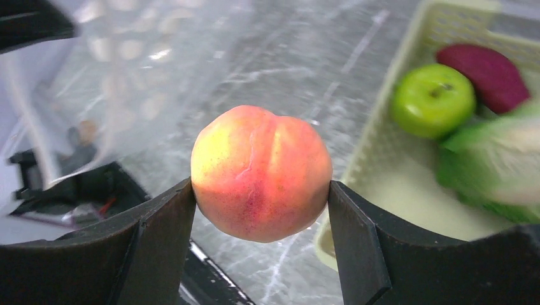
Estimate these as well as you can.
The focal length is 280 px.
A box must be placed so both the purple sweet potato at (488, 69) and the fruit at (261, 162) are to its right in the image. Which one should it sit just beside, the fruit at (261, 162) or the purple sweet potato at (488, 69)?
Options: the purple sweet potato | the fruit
the fruit
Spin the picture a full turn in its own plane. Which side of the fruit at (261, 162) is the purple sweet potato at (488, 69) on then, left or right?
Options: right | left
right
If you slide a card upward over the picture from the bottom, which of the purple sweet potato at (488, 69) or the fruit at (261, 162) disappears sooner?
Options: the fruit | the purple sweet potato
the fruit
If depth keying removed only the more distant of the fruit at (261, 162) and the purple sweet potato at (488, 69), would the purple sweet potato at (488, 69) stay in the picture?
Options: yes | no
no
